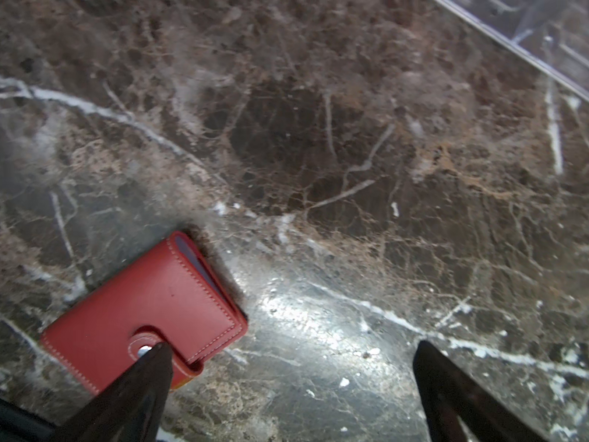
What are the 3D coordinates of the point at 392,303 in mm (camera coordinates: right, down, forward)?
(68, 54, 175)

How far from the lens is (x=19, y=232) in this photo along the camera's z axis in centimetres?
16.1

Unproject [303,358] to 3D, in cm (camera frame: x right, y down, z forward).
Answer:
(0.6, 9.2, 18.0)

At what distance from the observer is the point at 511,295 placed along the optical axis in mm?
176

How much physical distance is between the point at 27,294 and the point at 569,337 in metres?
0.38

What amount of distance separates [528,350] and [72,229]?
0.33 metres

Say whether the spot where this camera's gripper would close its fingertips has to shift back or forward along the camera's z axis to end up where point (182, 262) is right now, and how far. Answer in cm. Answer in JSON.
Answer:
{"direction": "forward", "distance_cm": 5.1}

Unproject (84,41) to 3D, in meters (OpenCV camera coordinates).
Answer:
(-0.126, -0.101, 0.144)

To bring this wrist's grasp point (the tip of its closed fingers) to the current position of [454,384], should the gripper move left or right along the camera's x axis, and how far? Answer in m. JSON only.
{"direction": "right", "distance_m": 0.048}

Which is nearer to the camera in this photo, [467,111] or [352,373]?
[467,111]

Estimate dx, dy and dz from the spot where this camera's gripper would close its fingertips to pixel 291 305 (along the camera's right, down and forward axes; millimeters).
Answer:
(-1, 7, 77)

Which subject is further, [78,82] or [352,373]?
[352,373]

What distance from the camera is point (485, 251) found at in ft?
0.56

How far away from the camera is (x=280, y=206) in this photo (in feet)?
0.53

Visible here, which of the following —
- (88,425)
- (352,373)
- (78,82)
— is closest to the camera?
(88,425)

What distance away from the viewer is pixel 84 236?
16.3 cm

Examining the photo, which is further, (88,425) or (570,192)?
(570,192)

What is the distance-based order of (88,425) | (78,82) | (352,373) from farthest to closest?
(352,373) → (78,82) → (88,425)

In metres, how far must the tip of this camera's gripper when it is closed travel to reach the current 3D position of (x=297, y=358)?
0.09

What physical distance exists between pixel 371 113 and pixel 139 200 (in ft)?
0.52

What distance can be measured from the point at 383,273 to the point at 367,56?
0.13 metres

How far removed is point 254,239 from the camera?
0.17m

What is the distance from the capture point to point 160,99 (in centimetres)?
15.0

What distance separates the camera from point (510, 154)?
0.527 ft

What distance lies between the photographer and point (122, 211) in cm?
16.1

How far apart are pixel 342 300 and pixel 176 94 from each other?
0.17 m

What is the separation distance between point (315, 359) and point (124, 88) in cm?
20.9
